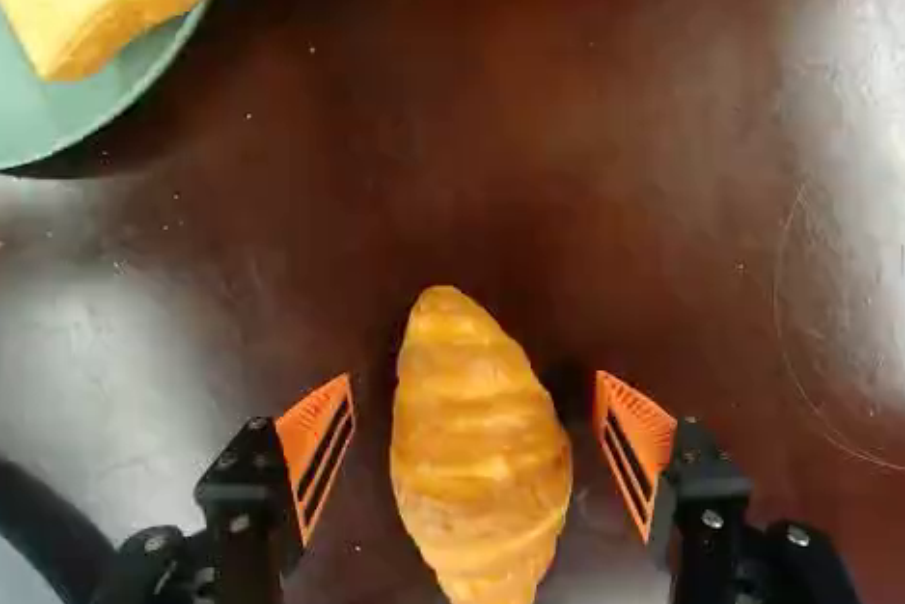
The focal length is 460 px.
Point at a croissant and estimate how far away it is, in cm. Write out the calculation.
Pixel: (481, 467)
Edges: (392, 466), (570, 466)
Apparent size = 570 - 392 = 178 px
Actual size ≈ 6.4 cm
Distance = focal length * actual size / apparent size = 460 * 6.4 / 178 = 16.5 cm
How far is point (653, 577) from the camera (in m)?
0.20
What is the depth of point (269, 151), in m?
0.18
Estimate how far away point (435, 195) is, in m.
0.18
